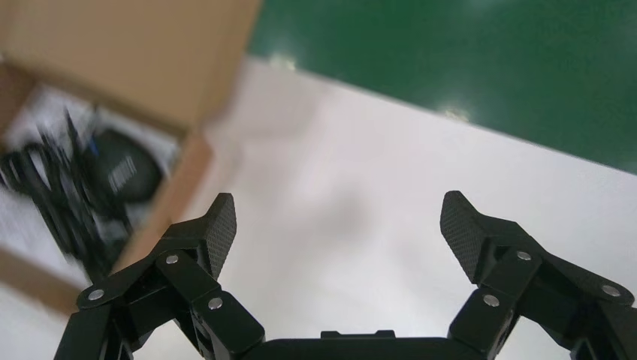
### What's the distance from my viewpoint to the surface at column 484, row 326? Roughly is fine.
The depth is 0.07 m.

### The surface at column 619, row 304 or the surface at column 10, row 241: which one is nearer the camera?
The surface at column 619, row 304, it seems.

### Estimate the distance that separates the surface at column 10, row 241 and the surface at column 283, row 189. Roughly is fine.
Roughly 0.31 m in a straight line.

### how far behind the surface at column 472, row 246, depth-wise, is the surface at column 37, row 228? Roughly is fine.
Something like 0.23 m.

### Which one's further back, the surface at column 617, row 49 or the surface at column 283, row 189?
I think the surface at column 617, row 49.

### What's the 3D distance the surface at column 472, row 246 to the surface at column 619, row 304? Roughly is fine.
My estimate is 0.04 m.

